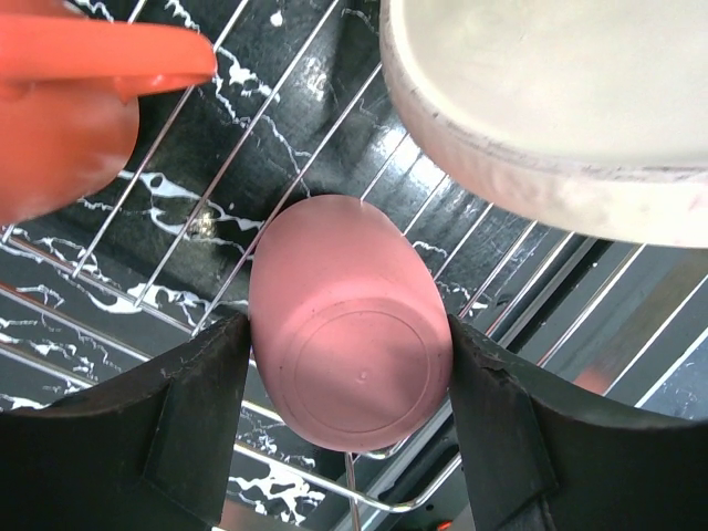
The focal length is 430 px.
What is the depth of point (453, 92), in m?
0.126
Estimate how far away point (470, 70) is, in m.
0.125
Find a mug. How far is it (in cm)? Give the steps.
Pixel: (352, 343)
Edges: (254, 353), (438, 292)
Span in the image = √((438 - 254)² + (353 - 292)²) = 194 px
True span ≈ 5.7 cm
Distance from the camera = focal length × true span / span in the image = 430 × 5.7 / 194 = 12.6 cm
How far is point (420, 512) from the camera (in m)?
0.317
